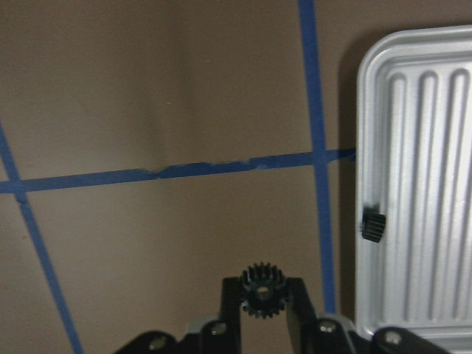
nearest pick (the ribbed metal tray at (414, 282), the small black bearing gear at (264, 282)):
small black bearing gear
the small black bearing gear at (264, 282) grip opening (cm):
2
